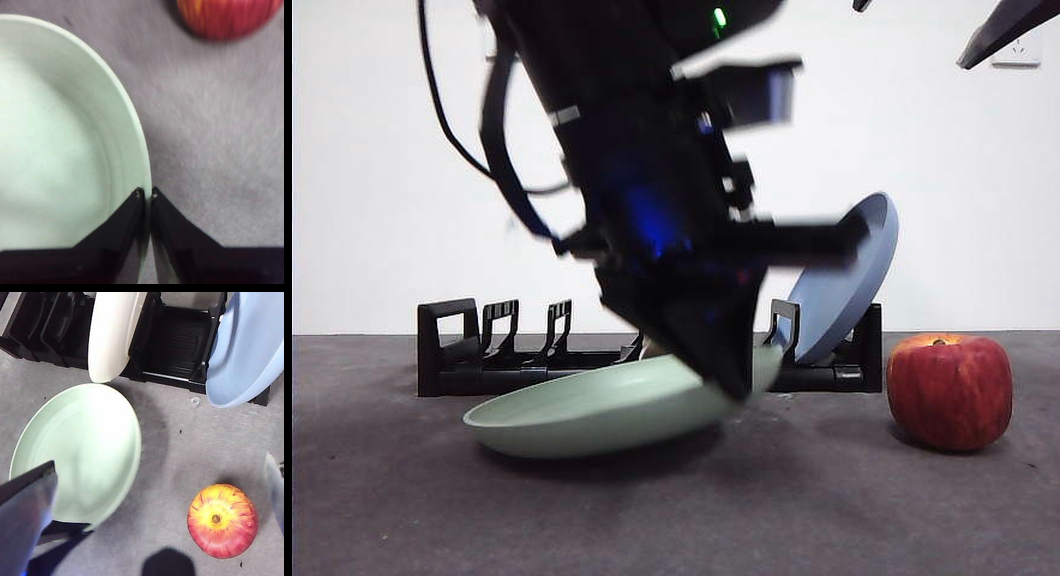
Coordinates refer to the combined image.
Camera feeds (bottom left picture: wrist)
How far to the side of the end effector does the apple at pixel [222, 521] lie? Use inches. Format: JSON Positive means right.
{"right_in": 2}
How far is the rack at pixel [172, 335] beyond where the jaws currently end, along the gripper axis? Use inches. Format: JSON
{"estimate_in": 13}
how about the cream plate at pixel [118, 310], up or down from the gripper's centerline in the gripper cam? Format: JSON
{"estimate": "up"}
Do you need to move left to be aligned with the blue plate at pixel [269, 321]? Format: JSON
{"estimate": false}
can u tell if the green plate at pixel [79, 447] is left or right of gripper
Format: JSON
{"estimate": "left"}
How far in front of the end effector tip, along its axis, is the blue plate at pixel [269, 321]? Use inches. Format: JSON
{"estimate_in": 8}
If the end effector travels 2 inches straight along where it's pointed, does it stop short of the apple at pixel [222, 521]? Format: JSON
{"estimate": true}
